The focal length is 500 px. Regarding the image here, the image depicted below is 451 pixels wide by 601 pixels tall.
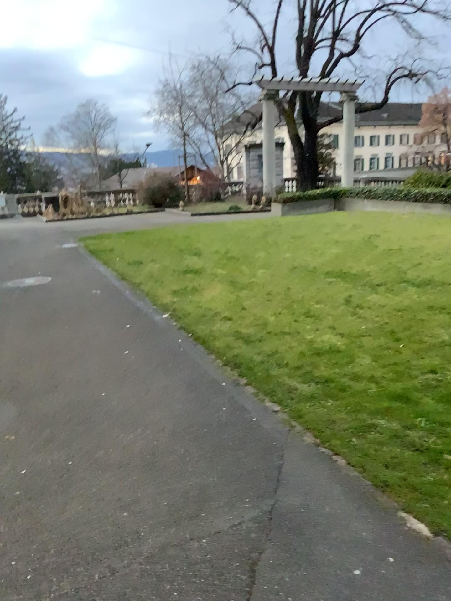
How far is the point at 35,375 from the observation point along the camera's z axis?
4.03 m

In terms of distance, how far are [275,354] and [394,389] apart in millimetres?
1078

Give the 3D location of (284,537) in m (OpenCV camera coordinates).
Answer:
(0.25, 1.01, 2.06)

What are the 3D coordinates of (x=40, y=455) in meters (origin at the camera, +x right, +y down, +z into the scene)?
(-1.04, 0.91, 2.81)

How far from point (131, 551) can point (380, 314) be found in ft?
11.3

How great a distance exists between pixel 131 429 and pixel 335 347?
1857 mm

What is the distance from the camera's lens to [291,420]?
121 inches

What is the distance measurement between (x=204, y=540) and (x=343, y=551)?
562mm

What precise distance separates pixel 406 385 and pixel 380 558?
163 cm

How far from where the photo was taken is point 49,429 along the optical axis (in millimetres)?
3100

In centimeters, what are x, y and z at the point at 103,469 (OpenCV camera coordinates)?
(-64, 93, 264)

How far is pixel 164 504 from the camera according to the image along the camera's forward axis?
2332 millimetres

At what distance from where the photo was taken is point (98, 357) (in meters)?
4.38

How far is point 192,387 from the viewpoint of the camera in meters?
3.67

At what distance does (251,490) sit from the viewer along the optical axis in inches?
94.5

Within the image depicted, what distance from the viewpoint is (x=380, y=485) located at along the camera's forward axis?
7.78 feet

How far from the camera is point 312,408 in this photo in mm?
3197

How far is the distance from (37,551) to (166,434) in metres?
1.03
